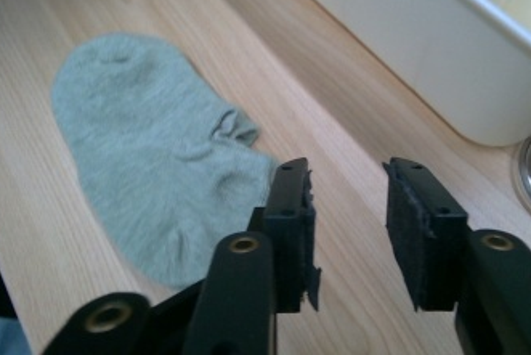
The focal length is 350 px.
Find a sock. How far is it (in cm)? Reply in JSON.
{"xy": [156, 169], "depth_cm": 18.2}
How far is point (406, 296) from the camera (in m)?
0.15
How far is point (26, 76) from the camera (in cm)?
20.7
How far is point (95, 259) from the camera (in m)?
0.17
